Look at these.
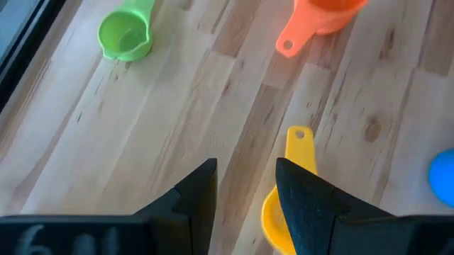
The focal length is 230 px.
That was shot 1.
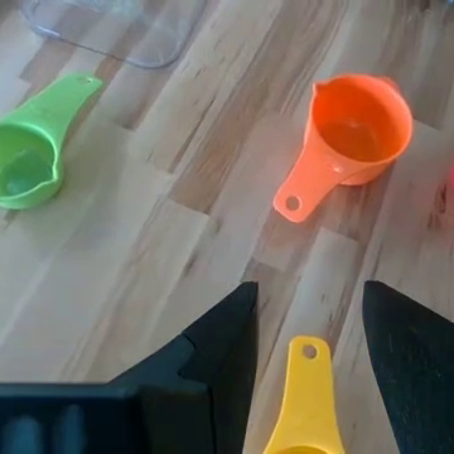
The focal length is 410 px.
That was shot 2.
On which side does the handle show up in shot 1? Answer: right
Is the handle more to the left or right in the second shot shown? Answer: right
